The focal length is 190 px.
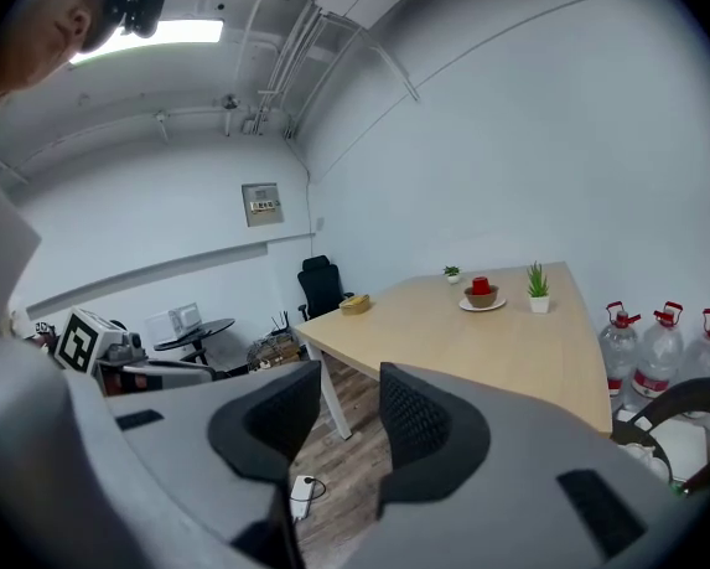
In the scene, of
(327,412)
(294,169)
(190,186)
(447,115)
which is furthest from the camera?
(294,169)

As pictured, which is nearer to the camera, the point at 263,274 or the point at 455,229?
the point at 455,229

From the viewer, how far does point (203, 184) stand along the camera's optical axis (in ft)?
5.382

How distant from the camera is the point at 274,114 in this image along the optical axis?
5.769 ft

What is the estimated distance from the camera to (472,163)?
910 millimetres

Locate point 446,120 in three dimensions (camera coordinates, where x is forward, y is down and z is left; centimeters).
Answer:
(90.9, -106.5, -61.8)

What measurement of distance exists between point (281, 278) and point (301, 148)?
1.943 m

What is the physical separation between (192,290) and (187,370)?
2.227 metres

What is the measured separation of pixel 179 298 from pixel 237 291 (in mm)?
675

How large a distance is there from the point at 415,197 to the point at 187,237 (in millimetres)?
2323

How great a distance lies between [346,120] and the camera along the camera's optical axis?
60.92 inches

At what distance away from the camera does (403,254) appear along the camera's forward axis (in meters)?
1.552

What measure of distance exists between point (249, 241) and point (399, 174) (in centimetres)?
179.0

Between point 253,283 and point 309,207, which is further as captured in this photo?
point 309,207

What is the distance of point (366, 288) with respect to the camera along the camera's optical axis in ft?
6.769

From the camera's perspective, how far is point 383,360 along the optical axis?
44.5 centimetres

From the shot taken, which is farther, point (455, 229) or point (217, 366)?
point (217, 366)

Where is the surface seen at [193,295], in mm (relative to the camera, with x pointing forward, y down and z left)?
(1694, 150, 1791)

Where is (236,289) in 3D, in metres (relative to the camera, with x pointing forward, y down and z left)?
(1.975, 0.073, 1.396)

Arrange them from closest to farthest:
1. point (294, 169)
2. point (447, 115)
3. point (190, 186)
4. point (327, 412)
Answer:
point (447, 115), point (327, 412), point (190, 186), point (294, 169)

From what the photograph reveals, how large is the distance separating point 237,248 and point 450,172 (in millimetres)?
2251

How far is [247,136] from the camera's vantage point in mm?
1883

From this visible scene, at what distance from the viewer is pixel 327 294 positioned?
2.330 metres
